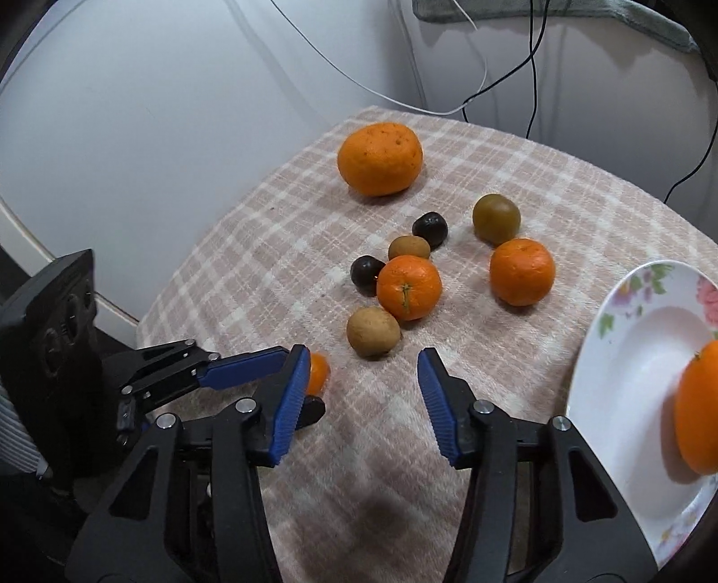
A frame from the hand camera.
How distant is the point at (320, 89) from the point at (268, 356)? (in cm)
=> 35.8 cm.
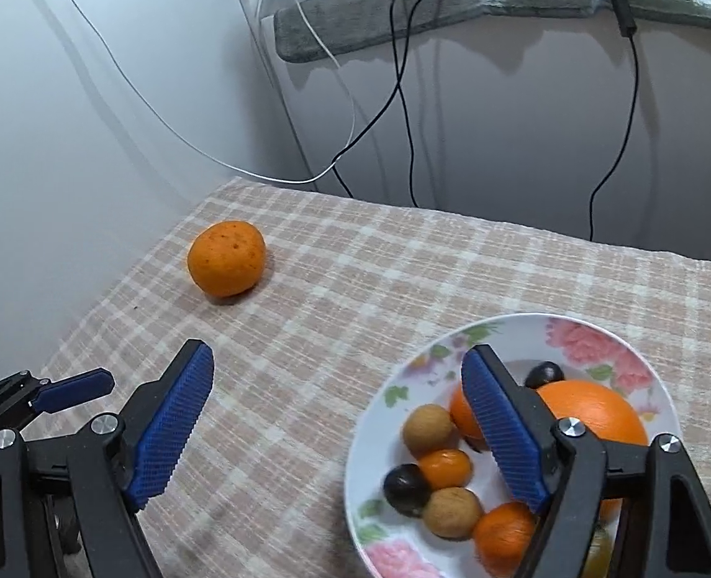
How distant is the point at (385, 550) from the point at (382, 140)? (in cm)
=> 49.0 cm.
